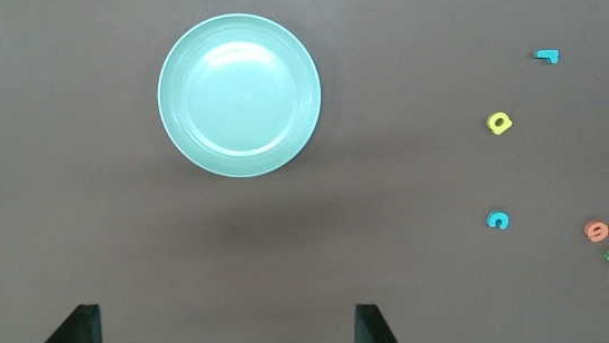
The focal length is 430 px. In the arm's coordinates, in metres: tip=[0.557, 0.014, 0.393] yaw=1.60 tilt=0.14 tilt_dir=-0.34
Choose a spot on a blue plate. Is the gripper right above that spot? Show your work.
Blue plate: pixel (238, 81)
Going straight down, the gripper lands at: (264, 132)
Error right in the picture ≈ -0.031 m
Error up in the picture ≈ 0.064 m
Picture right, in the arm's axes = (cos(yaw), sin(yaw)) = (cos(1.60), sin(1.60)) = (-0.029, 1.000)
Picture up, in the arm's axes = (-sin(yaw), cos(yaw)) = (-1.000, -0.029)
Move = error right × picture right + error up × picture up = -0.031 × (-0.029, 1.000) + 0.064 × (-1.000, -0.029) = (-0.063, -0.033) m
Goal = tip + move = (0.557, 0.014) + (-0.063, -0.033) = (0.494, -0.019) m
Distance to move = √((-0.063)² + (-0.033)²) = 0.071 m
Lined up (within 0.02 m)? 0.071 ≥ 0.02, so no
